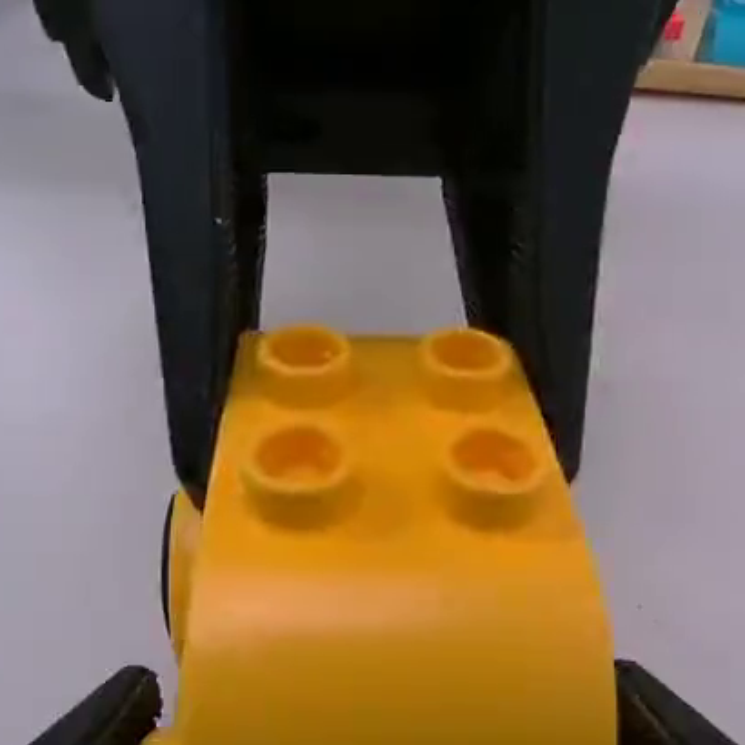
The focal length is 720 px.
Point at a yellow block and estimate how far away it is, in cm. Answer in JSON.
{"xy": [400, 704], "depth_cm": 5.5}
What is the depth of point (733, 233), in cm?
24.5
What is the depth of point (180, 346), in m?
0.073
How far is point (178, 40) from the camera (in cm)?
7.1
